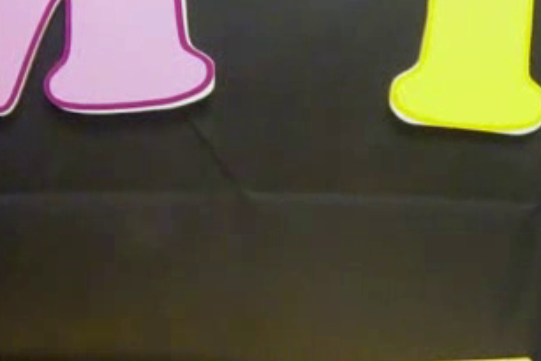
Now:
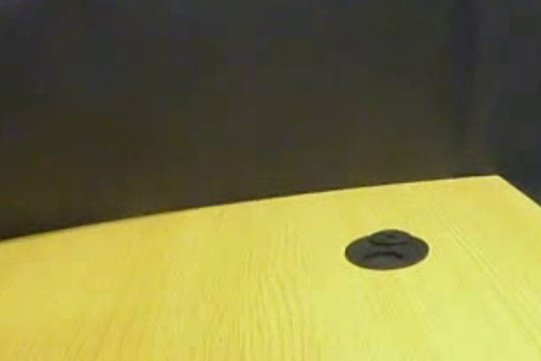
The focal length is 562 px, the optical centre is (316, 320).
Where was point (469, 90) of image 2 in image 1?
[518, 297]
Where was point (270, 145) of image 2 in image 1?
[366, 329]
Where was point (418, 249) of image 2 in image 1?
out of view
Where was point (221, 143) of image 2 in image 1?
[330, 325]
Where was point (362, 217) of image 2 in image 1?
out of view
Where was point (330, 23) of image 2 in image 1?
[427, 246]
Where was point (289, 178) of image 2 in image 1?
[375, 353]
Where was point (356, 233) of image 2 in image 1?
out of view
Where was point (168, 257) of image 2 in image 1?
out of view
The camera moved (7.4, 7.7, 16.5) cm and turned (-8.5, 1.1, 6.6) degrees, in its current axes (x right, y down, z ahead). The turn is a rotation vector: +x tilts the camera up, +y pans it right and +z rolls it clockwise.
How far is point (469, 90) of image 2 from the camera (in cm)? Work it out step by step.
Same point in image 1: (518, 297)
Lens distortion: too large to triangulate
Estimated depth ≈ 42.0 cm
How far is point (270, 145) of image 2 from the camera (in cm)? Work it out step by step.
Same point in image 1: (366, 329)
Lens distortion: too large to triangulate
Estimated depth ≈ 43.1 cm
